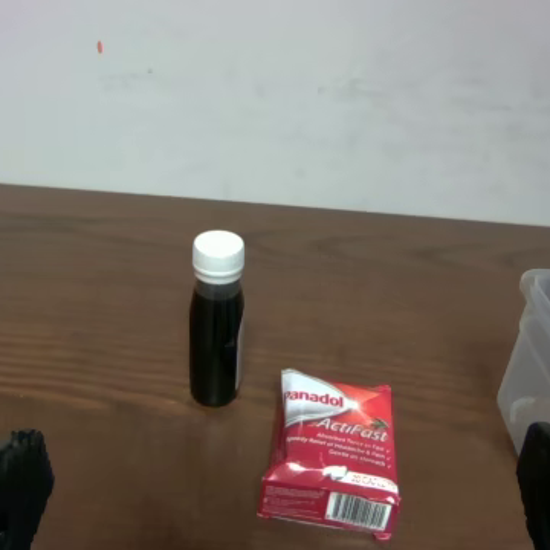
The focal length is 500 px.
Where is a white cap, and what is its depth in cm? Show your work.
Location: (219, 245)
Opposite edges: (218, 231), (218, 283)
Span in the image = 283 - 231 = 52 px
Real span ≈ 3.0 cm
Depth = focal length * real span / span in the image = 500 * 3.0 / 52 = 28.8 cm
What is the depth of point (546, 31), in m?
0.494
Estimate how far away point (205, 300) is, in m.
0.287
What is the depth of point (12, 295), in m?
0.414
